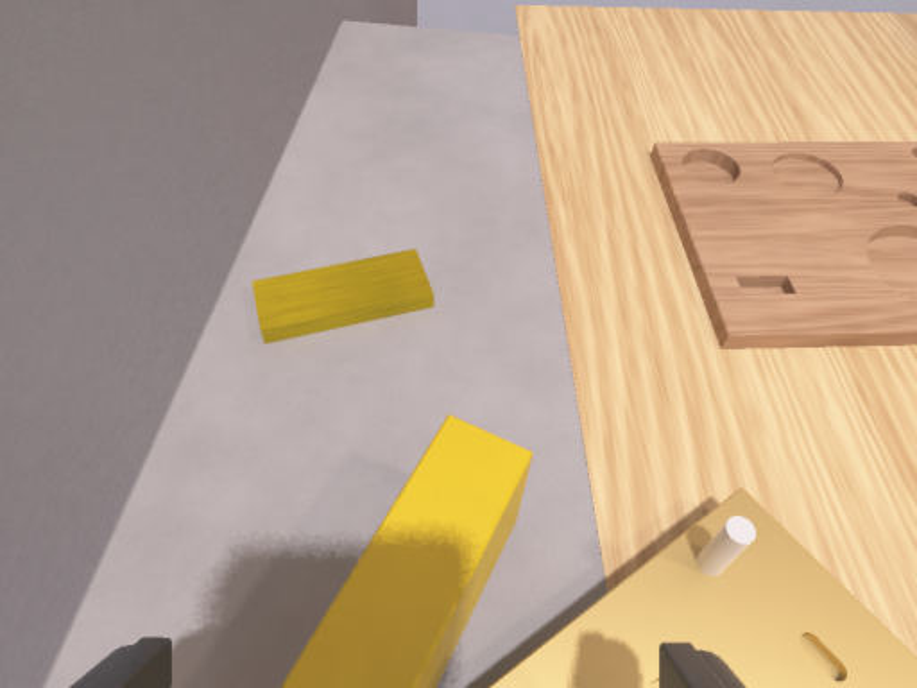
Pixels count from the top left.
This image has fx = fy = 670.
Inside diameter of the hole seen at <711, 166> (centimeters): 2.6
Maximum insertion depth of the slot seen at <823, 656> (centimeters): 0.4
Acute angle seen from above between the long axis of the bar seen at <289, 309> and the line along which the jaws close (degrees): 18
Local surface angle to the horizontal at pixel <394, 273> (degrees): 0
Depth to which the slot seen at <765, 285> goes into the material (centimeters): 0.6
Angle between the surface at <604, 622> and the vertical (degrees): 90
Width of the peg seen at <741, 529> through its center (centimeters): 0.7
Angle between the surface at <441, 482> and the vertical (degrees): 90
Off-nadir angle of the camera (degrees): 38
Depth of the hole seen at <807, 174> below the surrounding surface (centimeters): 0.3
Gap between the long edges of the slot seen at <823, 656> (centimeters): 0.5
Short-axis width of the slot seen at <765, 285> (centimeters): 1.0
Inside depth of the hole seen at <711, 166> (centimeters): 0.7
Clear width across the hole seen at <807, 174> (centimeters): 3.2
